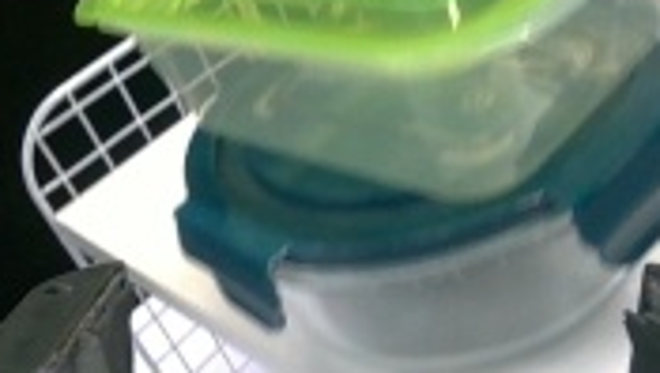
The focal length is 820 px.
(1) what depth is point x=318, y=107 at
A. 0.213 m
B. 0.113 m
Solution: A. 0.213 m
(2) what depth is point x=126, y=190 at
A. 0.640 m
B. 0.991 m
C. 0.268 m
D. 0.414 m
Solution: D. 0.414 m
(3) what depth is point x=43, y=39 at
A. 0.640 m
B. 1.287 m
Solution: B. 1.287 m
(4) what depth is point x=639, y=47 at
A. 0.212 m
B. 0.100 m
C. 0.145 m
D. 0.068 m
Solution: A. 0.212 m
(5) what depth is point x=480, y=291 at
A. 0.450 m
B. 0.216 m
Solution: B. 0.216 m
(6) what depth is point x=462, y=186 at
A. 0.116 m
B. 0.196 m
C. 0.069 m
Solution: B. 0.196 m
